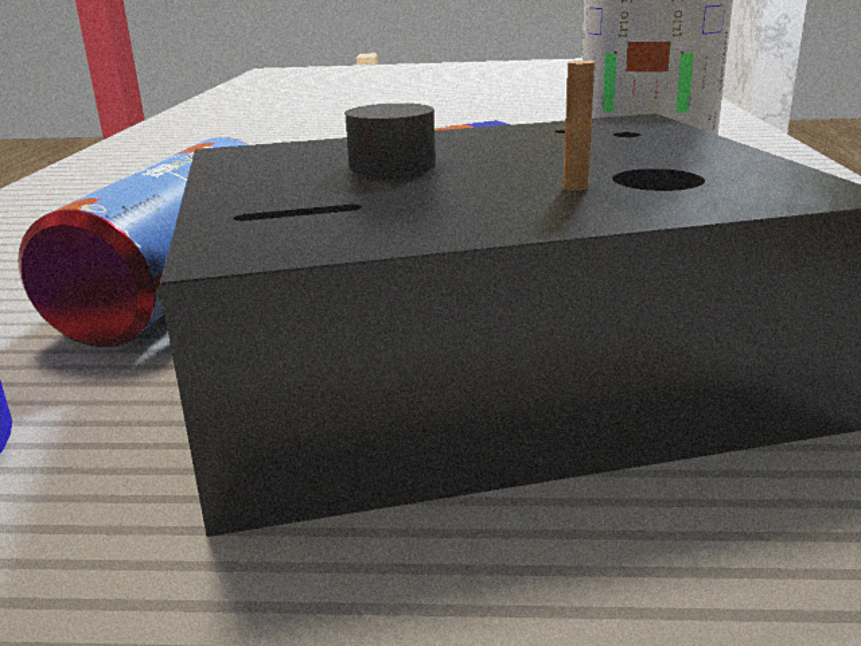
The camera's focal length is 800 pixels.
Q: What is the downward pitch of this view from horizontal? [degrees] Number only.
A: 24
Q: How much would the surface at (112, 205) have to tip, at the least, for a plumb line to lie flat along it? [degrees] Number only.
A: 71
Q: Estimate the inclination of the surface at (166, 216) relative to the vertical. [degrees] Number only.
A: 39
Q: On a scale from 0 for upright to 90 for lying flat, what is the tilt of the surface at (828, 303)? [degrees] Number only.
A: 0
